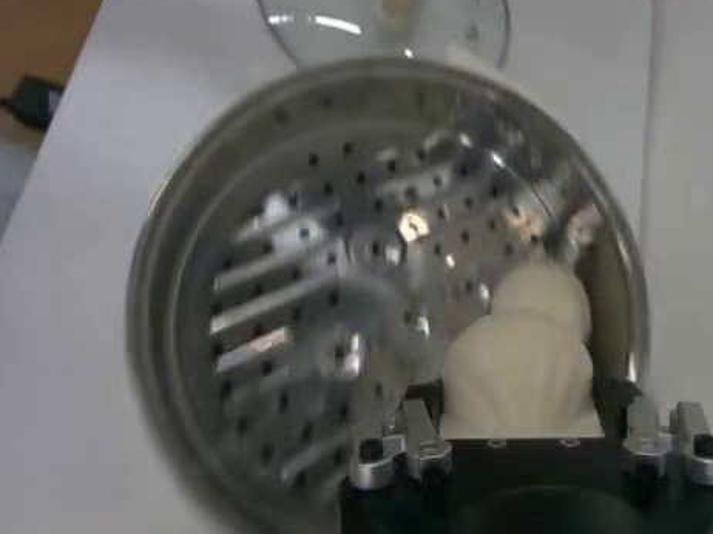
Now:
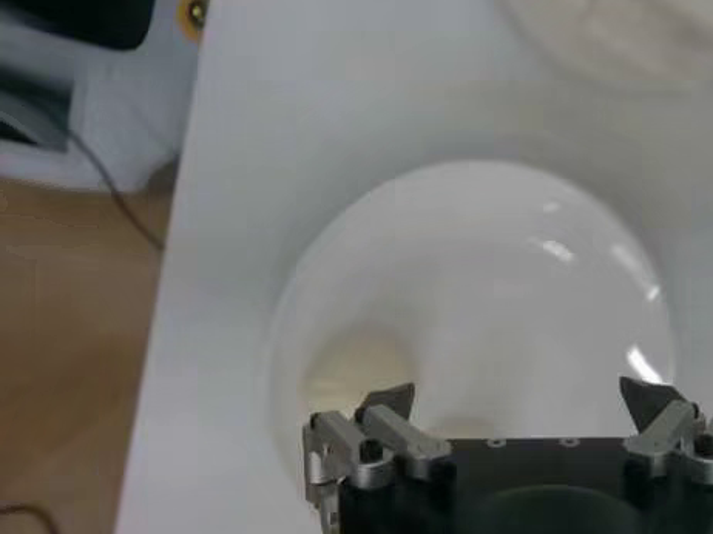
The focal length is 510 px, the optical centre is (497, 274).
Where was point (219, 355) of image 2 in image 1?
out of view
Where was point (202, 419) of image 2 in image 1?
out of view
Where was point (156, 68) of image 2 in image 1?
out of view
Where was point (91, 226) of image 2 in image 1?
out of view
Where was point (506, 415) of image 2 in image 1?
out of view
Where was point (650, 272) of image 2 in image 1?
out of view
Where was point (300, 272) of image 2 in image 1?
out of view
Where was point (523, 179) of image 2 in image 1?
out of view
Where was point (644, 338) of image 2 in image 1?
out of view
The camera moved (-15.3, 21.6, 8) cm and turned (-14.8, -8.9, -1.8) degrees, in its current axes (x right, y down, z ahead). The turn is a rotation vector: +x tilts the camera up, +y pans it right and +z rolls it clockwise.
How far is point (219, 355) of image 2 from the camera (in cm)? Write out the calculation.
Same point in image 1: out of view, so can't triangulate
Depth by eye ≈ 35.4 cm
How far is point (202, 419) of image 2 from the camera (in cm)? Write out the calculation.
Same point in image 1: out of view, so can't triangulate
Depth by eye ≈ 35.4 cm
